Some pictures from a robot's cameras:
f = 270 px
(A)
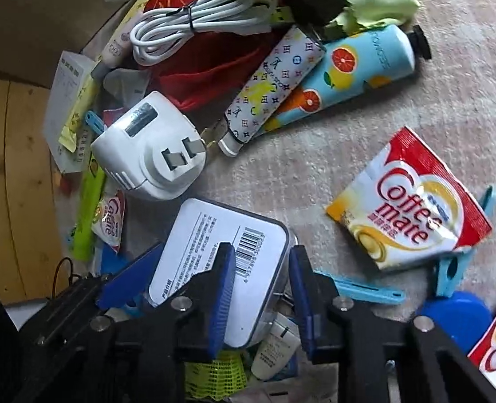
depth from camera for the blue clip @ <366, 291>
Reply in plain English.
About 11.8 centimetres.
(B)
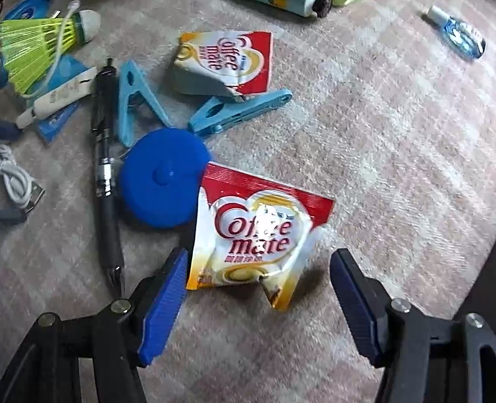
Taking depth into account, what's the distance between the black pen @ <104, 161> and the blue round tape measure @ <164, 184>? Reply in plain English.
About 4.2 centimetres.
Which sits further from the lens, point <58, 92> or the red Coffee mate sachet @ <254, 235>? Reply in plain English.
The farther one is point <58, 92>.
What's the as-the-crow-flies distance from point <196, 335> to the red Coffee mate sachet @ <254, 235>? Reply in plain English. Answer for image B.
Around 6.2 centimetres, point to point.
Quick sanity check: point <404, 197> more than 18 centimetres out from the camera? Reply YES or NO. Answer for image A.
NO
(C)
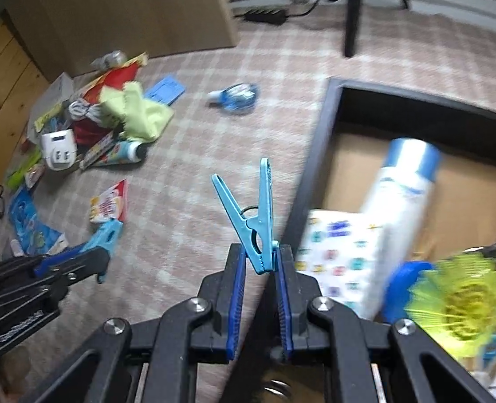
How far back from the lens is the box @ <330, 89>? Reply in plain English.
Its depth is about 19.6 centimetres.
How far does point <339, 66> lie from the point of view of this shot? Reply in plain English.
Its depth is about 25.8 centimetres.
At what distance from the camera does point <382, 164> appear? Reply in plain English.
It's roughly 20.8 centimetres from the lens.
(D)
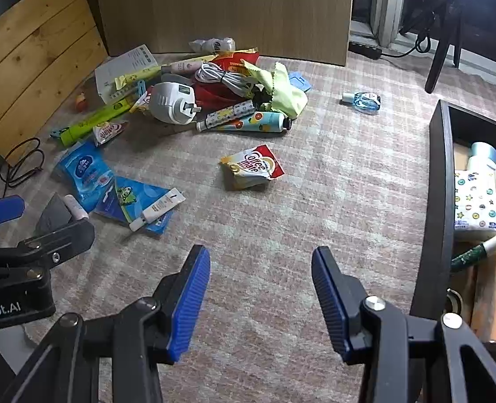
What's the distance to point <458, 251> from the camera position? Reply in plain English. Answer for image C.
16.5 centimetres from the camera.
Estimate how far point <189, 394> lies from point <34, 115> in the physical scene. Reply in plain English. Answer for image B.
They're about 19.5 centimetres apart.
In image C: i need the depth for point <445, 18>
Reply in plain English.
I'd estimate 23.5 centimetres.
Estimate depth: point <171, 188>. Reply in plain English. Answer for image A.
It's roughly 13.4 centimetres from the lens.
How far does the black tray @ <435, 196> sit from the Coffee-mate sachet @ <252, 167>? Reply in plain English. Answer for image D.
About 20.2 centimetres, straight-line.
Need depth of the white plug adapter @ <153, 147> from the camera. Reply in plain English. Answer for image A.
It's roughly 12.0 centimetres from the lens.
